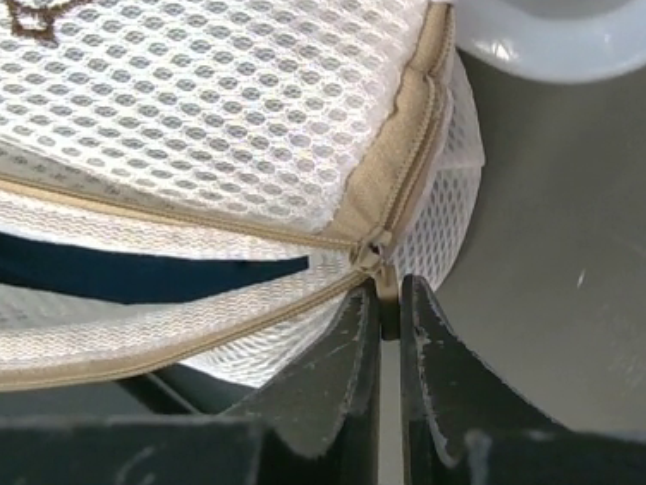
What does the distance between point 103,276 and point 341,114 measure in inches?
3.52

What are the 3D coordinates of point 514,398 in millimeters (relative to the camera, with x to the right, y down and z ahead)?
(24, 20, 83)

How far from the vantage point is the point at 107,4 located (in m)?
0.13

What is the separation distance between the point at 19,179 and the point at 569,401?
0.692 ft

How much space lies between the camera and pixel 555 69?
14.7cm

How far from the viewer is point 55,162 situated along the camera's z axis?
144 mm

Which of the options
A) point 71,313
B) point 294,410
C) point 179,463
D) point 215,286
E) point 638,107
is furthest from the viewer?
point 638,107

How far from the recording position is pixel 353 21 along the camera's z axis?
132mm

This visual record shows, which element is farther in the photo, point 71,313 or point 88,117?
point 71,313

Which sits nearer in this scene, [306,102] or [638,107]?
[306,102]

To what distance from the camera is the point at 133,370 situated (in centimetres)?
15.1

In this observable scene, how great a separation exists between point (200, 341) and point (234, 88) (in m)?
0.05

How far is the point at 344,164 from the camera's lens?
5.49 inches

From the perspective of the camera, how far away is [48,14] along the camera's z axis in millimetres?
137

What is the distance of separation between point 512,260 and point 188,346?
152mm

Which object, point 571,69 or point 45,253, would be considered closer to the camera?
point 571,69

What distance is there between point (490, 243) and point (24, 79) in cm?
17.6

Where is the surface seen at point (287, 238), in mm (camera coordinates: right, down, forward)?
(-7, -1, 138)

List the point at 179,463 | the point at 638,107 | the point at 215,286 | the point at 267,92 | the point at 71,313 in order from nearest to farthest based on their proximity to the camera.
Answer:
the point at 179,463
the point at 267,92
the point at 71,313
the point at 215,286
the point at 638,107

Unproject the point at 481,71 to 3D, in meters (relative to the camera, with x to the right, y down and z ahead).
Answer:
(0.061, -0.066, 0.251)

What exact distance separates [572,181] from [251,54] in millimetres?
158

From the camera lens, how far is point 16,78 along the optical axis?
0.14m

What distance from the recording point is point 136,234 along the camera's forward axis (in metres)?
0.14
